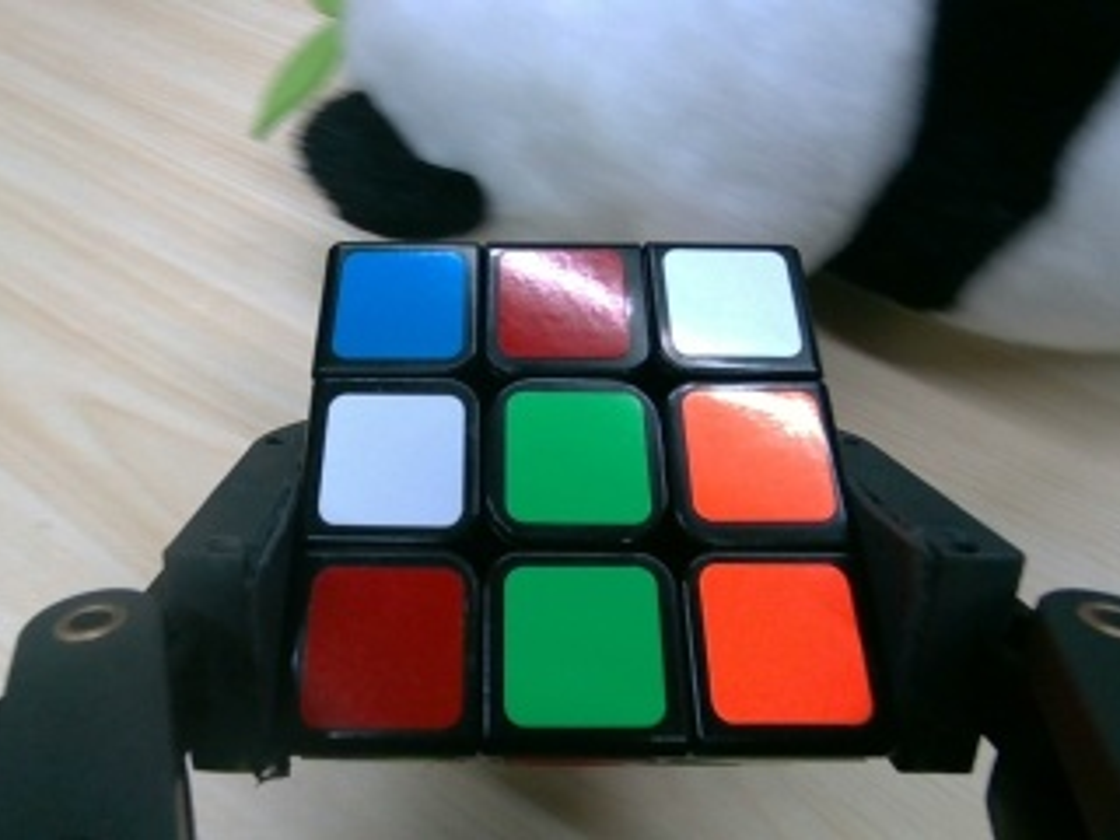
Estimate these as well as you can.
Which way should the toy panda at x=978, y=145 be pushed to move it toward the middle of the photo, right or left?
Left
Seen from the camera, in which direction would pushing the colour cube at x=579, y=579 sideways first bring it nearer to the toy panda at x=978, y=145: left or right?
Right
To carry something from the green leaf at x=306, y=71 over to the colour cube at x=579, y=579, which direction in the camera image does the arm travel, right or left?
Right
Does moving the green leaf at x=306, y=71 to the image centre require decreasing its x-coordinate?
No
To make 'the colour cube at x=579, y=579 is ___ the camera than the toy panda at x=978, y=145' true, which would you put in the blank, farther from or closer to?
Closer to
